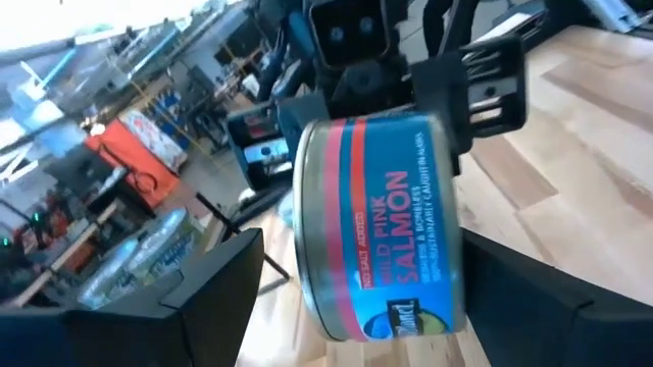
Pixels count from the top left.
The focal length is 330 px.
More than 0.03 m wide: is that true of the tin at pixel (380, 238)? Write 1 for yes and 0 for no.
1
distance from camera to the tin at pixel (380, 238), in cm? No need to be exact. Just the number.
9
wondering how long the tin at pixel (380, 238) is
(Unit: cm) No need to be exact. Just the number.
7
